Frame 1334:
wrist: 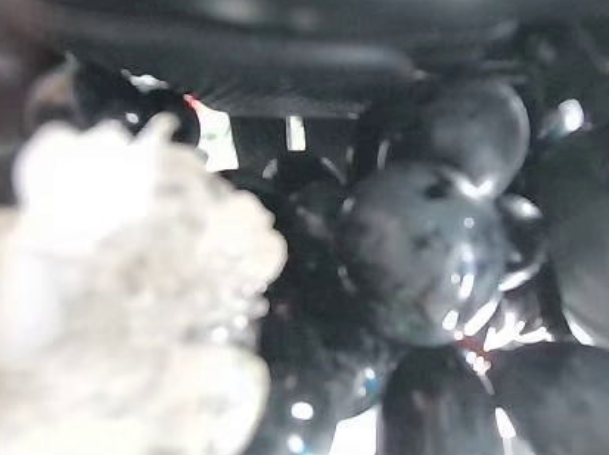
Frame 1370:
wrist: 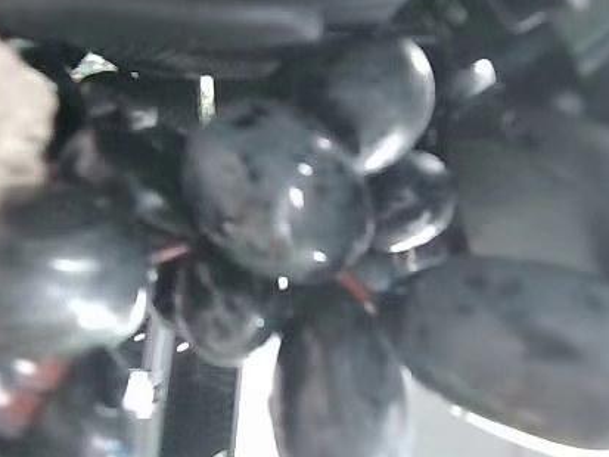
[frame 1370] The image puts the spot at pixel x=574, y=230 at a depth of 7 cm.
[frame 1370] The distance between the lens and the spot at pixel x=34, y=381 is 7 cm.
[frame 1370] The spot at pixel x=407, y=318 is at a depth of 7 cm.
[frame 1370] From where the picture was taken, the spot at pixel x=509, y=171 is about 7 cm away.
